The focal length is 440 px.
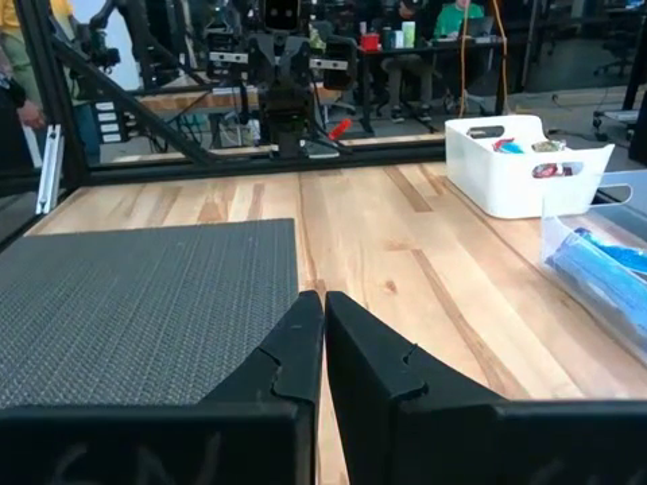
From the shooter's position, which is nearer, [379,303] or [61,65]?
[379,303]

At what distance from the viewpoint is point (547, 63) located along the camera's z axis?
4.51m

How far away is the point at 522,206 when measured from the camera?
53.1cm

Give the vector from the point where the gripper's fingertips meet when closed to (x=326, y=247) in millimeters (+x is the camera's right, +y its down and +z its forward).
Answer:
(1, -12, 380)

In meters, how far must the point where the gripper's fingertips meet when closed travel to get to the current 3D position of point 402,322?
0.27

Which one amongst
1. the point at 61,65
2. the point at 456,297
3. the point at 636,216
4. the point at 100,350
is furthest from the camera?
the point at 61,65

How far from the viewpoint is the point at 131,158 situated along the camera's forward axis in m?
0.86

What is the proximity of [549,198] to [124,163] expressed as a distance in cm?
66.4

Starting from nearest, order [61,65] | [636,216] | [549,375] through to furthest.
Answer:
[549,375] < [636,216] < [61,65]

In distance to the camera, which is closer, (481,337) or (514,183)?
(481,337)

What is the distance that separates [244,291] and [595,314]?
0.30 m

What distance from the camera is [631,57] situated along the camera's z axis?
14.225 feet

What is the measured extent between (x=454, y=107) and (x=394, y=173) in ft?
13.53

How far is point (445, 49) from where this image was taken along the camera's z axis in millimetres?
3982

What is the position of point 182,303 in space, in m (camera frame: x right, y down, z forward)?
(-0.131, 0.057, 0.397)

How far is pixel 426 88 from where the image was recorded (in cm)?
429.0

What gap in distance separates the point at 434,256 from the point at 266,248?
0.18 m

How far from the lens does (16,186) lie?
2.337ft

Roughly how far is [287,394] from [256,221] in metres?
0.51

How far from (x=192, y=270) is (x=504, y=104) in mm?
4547

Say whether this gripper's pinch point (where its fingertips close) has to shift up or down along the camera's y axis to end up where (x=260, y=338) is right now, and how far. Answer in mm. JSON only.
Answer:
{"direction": "down", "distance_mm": 60}

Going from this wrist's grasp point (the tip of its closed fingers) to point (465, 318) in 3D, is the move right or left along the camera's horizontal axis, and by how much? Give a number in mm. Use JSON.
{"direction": "right", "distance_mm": 114}

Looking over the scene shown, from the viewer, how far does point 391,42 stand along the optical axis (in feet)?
13.09

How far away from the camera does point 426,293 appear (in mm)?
405

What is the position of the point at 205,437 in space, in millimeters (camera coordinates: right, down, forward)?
(-9, 15, 33)

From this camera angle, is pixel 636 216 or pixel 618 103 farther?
pixel 618 103

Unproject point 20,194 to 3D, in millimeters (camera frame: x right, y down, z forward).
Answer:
(-525, -83, 714)
